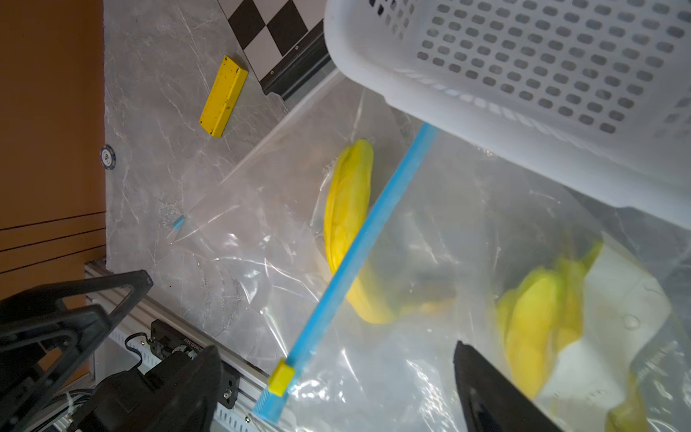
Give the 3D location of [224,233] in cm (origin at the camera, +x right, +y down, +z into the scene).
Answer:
(-17.9, 2.3, 38.5)

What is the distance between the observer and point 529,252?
0.839 feet

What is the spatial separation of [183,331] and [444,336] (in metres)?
0.438

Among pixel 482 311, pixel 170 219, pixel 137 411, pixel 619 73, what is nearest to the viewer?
pixel 137 411

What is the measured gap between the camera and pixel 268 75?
0.898ft

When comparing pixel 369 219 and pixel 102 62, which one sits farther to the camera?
pixel 102 62

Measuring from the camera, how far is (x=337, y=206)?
0.761 ft

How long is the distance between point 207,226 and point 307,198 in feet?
0.588

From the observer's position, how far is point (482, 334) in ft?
0.935

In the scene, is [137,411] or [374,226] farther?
[374,226]

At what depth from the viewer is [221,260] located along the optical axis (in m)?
0.398

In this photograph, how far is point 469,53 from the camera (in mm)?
238

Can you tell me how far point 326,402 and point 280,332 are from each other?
11.2 cm

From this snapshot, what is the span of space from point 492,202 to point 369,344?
21.2 centimetres

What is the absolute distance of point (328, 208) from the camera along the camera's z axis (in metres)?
0.253

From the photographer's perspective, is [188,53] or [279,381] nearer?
[279,381]

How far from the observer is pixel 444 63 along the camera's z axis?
0.246 metres

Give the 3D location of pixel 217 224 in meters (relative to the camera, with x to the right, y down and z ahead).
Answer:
(-0.191, 0.011, 0.387)

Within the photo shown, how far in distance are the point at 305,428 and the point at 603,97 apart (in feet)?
1.671

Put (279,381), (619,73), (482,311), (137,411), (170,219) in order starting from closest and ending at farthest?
(137,411), (279,381), (619,73), (482,311), (170,219)

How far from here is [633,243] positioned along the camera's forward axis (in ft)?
0.750

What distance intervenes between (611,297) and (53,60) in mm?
721

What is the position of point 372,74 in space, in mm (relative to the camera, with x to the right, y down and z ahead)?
(18, -89, 176)
